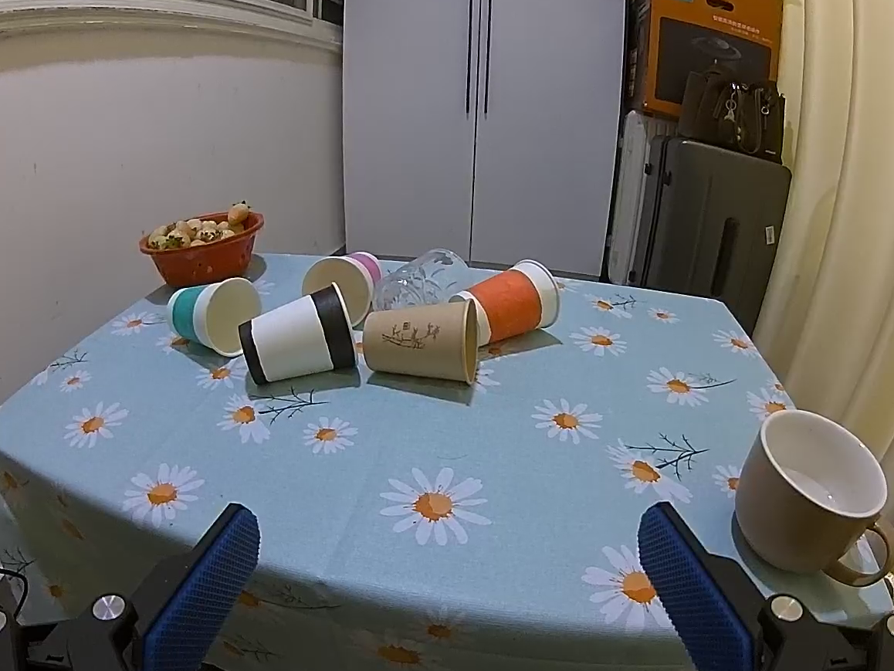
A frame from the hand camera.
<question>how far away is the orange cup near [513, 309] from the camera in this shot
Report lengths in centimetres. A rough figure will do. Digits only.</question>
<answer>44</answer>
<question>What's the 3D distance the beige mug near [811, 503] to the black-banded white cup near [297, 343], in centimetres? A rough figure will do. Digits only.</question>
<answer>37</answer>
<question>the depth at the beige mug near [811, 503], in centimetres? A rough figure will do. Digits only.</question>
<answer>19</answer>
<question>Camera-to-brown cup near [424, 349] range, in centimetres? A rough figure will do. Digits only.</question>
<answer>37</answer>
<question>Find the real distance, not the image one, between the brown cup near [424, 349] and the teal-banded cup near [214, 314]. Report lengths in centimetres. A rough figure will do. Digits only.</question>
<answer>20</answer>
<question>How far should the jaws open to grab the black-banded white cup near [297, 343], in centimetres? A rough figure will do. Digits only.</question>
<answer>6</answer>
